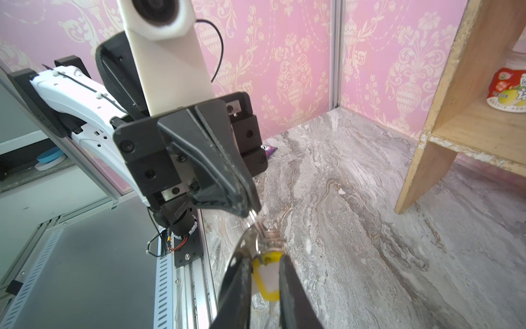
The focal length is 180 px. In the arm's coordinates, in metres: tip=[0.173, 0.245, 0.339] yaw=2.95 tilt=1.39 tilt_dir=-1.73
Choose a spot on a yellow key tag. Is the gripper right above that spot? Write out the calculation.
Yellow key tag: pixel (265, 274)
Spot straight below the gripper: (263, 268)
Error right in the picture ~ 0.000 m
Error up in the picture ~ -0.002 m
Picture right, in the arm's axes = (cos(yaw), sin(yaw)) = (cos(2.95), sin(2.95)) = (-0.982, 0.190)
Picture up, in the arm's axes = (-sin(yaw), cos(yaw)) = (-0.190, -0.982)
Move = error right * picture right + error up * picture up = 0.000 * (-0.982, 0.190) + (-0.002) * (-0.190, -0.982) = (0.000, 0.002) m
New position = tip + move = (0.173, 0.245) + (0.000, 0.002) = (0.173, 0.247) m
Distance to move = sqrt(0.000**2 + 0.002**2) = 0.002 m
Lined up (within 0.02 m)? 0.002 < 0.02, so yes
